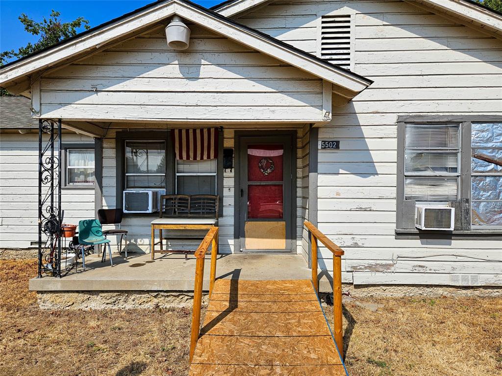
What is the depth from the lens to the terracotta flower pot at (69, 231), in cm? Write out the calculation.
Edges: (61, 228), (76, 228)
Physical span across the view ≈ 28.6 cm
Span in the image = 76 − 61 = 15 px
Focal length ≈ 310 px
Depth = focal length × physical span / span in the image = 310 × 28.6 / 15 = 591.1 cm
